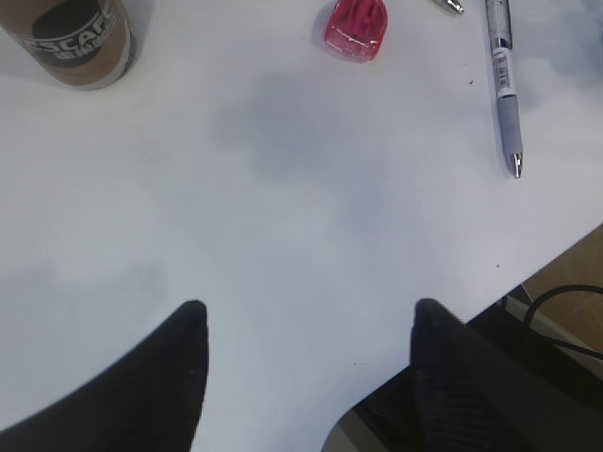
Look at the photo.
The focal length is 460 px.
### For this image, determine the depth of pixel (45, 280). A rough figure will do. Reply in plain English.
Around 275 millimeters.

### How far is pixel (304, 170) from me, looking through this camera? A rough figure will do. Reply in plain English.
299 millimeters, roughly.

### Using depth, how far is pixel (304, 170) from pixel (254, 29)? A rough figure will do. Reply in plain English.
~99 millimeters

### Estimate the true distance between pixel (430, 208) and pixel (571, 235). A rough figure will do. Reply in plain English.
Somewhere around 100 millimeters.

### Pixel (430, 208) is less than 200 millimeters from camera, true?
No.

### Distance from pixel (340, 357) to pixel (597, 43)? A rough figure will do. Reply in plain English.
I get 285 millimeters.

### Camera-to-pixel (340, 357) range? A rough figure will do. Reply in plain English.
Around 290 millimeters.

